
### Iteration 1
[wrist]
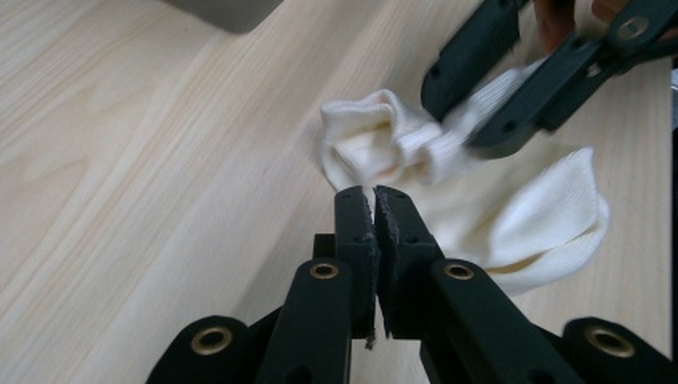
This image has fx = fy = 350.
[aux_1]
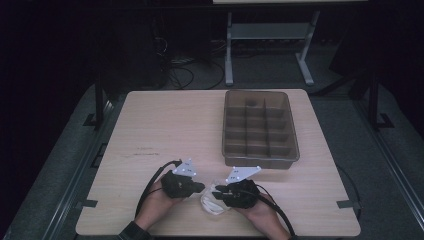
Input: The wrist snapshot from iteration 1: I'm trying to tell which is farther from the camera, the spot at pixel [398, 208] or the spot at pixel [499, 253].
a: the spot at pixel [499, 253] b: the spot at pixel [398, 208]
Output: a
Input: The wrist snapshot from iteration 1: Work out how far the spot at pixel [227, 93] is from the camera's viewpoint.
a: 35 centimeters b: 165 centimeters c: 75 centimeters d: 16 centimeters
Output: d

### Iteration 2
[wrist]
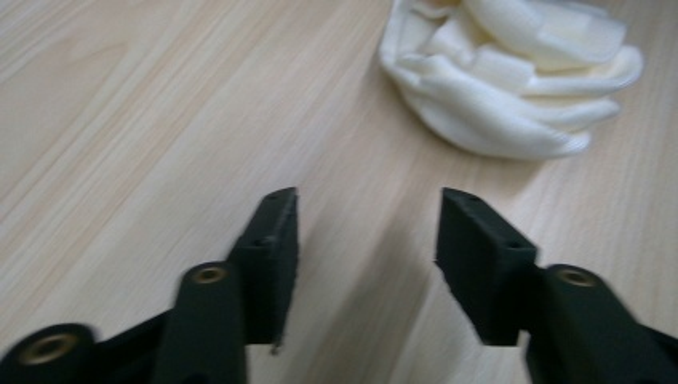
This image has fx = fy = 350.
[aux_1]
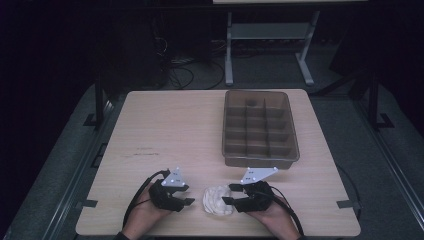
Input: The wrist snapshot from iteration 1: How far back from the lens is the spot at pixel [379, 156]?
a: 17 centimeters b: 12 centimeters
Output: b
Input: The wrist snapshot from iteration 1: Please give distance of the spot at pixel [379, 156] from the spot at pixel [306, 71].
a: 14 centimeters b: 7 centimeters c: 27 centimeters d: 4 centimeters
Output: b
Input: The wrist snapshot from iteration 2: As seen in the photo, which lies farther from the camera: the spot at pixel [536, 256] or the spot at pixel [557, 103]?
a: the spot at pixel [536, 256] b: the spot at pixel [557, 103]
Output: b
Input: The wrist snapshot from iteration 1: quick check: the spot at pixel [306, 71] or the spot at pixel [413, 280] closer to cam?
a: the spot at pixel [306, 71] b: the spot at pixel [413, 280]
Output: b
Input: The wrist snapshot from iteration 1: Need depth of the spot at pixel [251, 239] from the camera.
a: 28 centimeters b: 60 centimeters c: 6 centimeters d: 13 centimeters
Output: d
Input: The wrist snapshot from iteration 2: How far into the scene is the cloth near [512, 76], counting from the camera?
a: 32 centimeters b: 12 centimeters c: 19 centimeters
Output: b
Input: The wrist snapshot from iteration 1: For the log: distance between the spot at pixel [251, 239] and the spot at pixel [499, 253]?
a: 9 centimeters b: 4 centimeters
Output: a
